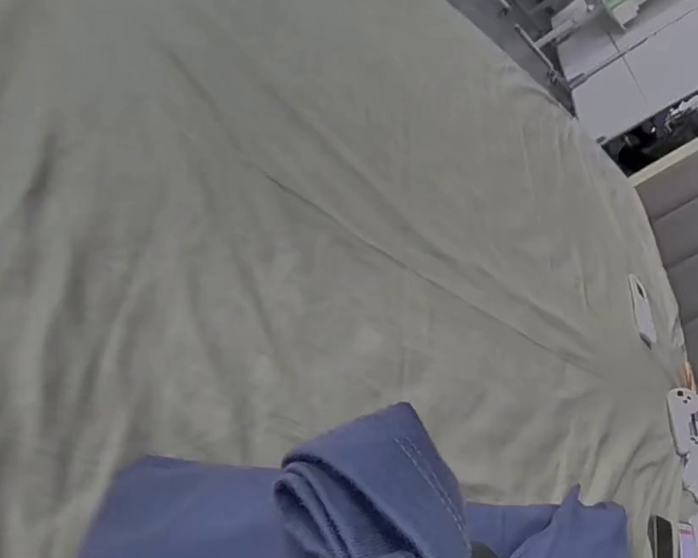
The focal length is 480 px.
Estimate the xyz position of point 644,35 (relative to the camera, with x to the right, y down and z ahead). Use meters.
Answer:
(2.123, -1.918, 2.882)

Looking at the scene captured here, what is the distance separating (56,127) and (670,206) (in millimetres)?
1327

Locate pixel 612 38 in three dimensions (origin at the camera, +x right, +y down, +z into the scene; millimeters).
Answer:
(2012, -2004, 3178)

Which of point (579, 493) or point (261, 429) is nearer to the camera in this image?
point (261, 429)

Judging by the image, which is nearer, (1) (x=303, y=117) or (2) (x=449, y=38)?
(1) (x=303, y=117)

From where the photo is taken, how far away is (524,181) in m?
0.649

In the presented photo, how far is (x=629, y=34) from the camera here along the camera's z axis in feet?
9.964

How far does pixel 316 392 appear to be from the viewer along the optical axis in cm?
29.6

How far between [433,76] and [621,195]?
27.62 inches

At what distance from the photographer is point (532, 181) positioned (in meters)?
0.666

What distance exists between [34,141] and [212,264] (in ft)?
0.450

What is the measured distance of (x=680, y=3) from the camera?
271.3 cm

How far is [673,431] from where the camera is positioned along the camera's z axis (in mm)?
683

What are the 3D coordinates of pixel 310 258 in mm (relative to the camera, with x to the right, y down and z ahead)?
(-27, -14, 338)

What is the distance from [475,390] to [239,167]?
260mm

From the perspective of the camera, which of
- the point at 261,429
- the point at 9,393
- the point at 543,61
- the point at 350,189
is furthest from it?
the point at 543,61

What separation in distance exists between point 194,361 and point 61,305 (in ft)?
0.264

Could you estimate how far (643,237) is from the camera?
101.3 cm

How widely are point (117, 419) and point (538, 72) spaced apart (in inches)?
138.94

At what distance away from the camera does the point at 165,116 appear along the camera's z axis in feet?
1.012

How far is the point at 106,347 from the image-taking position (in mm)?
234

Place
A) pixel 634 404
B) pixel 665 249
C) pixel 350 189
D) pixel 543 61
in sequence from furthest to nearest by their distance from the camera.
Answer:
pixel 543 61, pixel 665 249, pixel 634 404, pixel 350 189

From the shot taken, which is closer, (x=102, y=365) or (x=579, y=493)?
(x=102, y=365)
